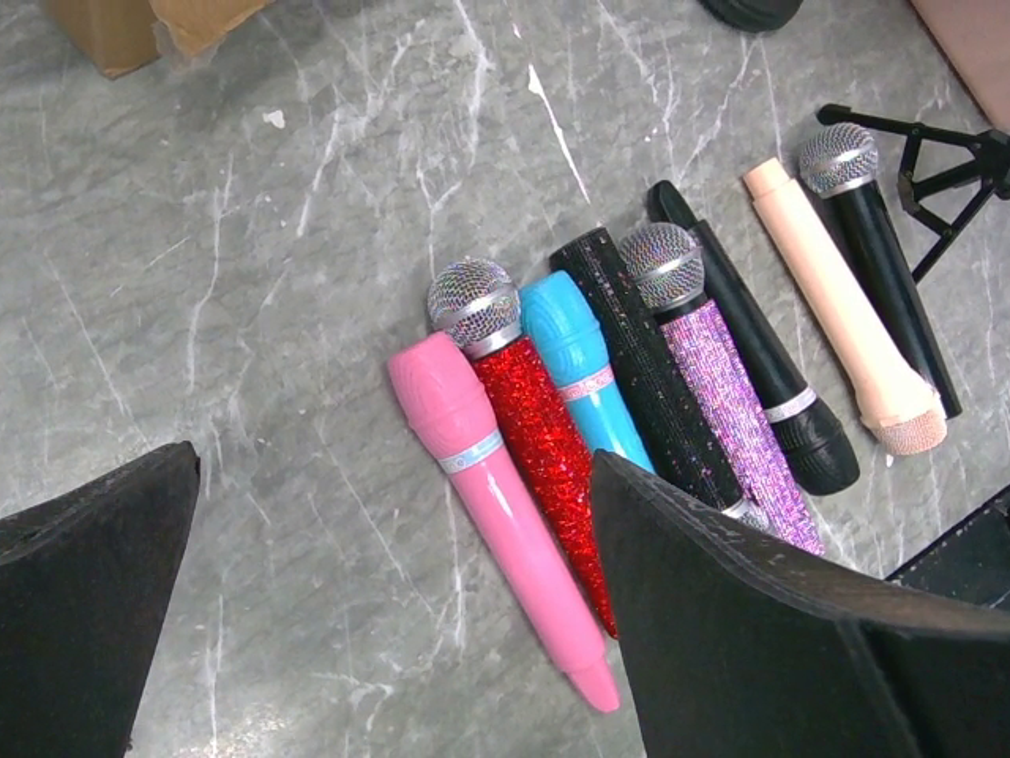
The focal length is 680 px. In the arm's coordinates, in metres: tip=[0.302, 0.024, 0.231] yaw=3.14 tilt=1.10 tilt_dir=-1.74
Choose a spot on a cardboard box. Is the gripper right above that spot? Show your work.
Cardboard box: at (112, 32)
Spot straight below the gripper: (271, 490)
Error right in the image ≈ -0.092 m
Error up in the image ≈ 0.212 m
Image right, in the arm's axes = (cos(yaw), sin(yaw)) = (cos(3.14), sin(3.14)) = (-1.000, 0.002)
Image up, in the arm's axes = (-sin(yaw), cos(yaw)) = (-0.002, -1.000)
Move = error right · image right + error up · image up = -0.092 · (-1.000, 0.002) + 0.212 · (-0.002, -1.000) = (0.092, -0.212) m
Target = tip + move = (0.302, 0.024) + (0.092, -0.212) = (0.394, -0.188) m
Distance to move = √(0.092² + (-0.212)²) = 0.231 m
Lined up (within 0.02 m)? 0.231 ≥ 0.02, so no
